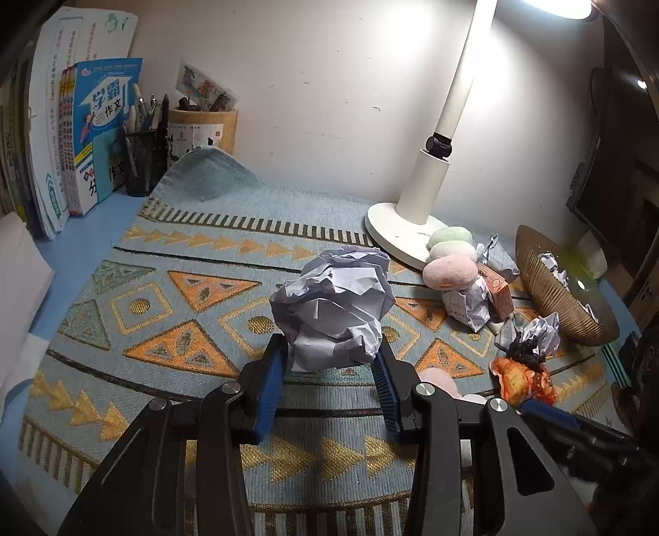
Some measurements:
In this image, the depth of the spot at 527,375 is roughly 6 inches.
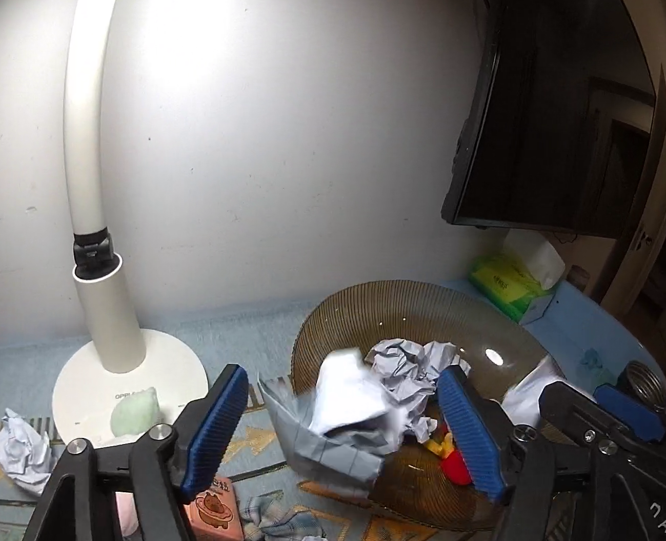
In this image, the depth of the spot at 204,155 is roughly 10 inches.
